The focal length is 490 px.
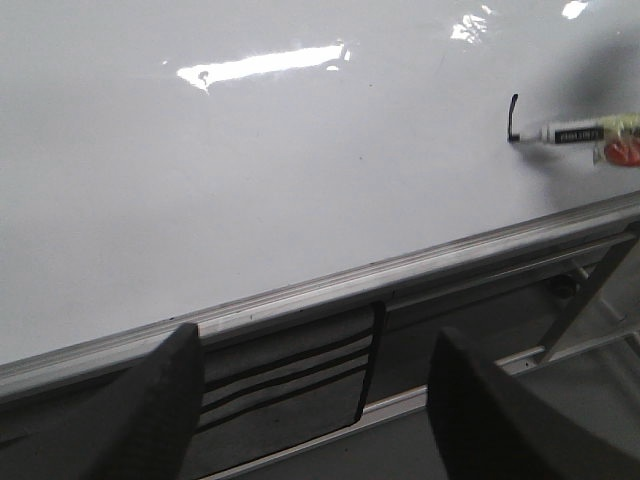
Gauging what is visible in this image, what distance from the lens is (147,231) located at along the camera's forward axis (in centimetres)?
29.2

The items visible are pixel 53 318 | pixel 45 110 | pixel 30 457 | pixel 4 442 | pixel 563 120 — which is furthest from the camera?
pixel 4 442

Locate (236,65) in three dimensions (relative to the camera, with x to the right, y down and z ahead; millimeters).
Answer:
(-48, -88, 282)

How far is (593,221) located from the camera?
1.271 ft

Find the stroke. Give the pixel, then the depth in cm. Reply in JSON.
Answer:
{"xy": [510, 120], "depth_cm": 34.6}

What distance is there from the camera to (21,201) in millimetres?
268

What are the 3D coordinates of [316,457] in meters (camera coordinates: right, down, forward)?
(-0.009, 0.500, 1.046)

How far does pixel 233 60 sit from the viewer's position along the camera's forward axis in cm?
28.1

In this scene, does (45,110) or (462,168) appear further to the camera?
(462,168)

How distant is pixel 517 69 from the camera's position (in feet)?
1.106

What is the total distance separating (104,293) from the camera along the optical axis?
0.293 meters

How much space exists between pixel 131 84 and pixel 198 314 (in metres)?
0.143

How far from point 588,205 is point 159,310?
1.068ft

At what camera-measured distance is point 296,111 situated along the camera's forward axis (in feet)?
0.979

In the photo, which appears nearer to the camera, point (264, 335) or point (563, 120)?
point (563, 120)

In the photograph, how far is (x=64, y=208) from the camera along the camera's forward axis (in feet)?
0.903

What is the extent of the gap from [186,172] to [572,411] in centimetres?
116.5

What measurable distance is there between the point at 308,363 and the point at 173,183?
0.250 m
